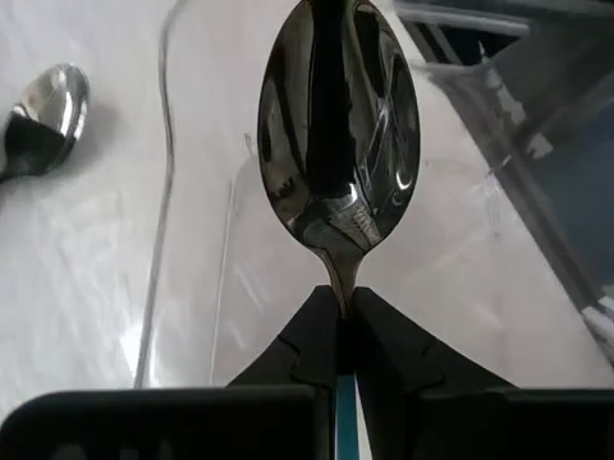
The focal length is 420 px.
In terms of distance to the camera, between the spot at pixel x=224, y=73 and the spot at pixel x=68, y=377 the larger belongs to the spot at pixel x=224, y=73.
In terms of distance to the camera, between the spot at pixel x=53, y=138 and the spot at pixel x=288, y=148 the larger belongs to the spot at pixel x=53, y=138.
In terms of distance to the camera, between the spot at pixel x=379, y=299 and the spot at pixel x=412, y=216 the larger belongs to the spot at pixel x=412, y=216.
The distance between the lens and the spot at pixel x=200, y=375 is 0.197 meters.
